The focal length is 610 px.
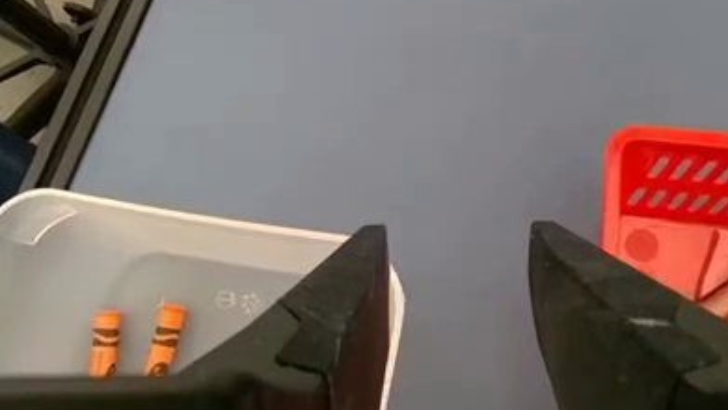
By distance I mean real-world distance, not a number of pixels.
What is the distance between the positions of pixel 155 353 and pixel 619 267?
187 millimetres

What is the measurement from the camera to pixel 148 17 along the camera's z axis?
271 mm

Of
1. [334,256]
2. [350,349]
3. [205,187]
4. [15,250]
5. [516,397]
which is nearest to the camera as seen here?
[350,349]

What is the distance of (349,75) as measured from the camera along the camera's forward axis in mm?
250

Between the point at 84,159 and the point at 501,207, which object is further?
the point at 84,159

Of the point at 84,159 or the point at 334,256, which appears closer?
the point at 334,256

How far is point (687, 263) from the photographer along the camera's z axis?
0.212 meters

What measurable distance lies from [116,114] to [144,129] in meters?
0.015

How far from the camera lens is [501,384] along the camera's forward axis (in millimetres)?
215

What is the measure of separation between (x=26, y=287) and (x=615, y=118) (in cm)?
21.5

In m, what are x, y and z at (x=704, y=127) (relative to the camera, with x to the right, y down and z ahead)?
(0.132, -0.030, 0.224)

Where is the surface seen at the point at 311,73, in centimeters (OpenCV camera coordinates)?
(-2.1, -5.5, 25.3)

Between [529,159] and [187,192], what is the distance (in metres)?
0.137

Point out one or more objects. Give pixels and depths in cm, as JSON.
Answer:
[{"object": "white tray", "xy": [32, 263], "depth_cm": 19.8}]

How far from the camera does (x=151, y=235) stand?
21.1 centimetres

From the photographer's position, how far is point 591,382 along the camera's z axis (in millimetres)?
80

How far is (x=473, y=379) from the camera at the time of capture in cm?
21.7

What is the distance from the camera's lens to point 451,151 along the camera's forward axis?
0.237 meters
